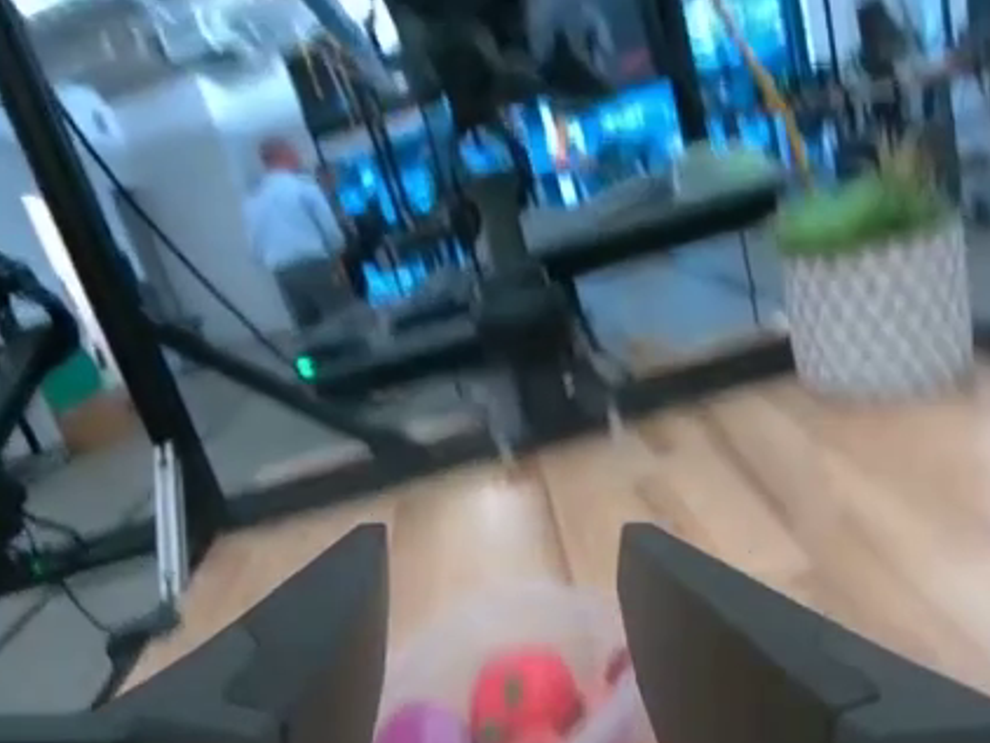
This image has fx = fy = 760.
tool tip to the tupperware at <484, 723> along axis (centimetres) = 16.8
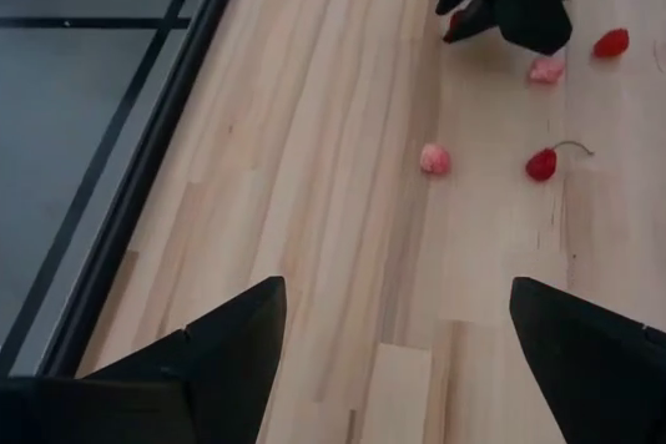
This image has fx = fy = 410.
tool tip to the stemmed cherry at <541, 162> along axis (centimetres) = 23.7
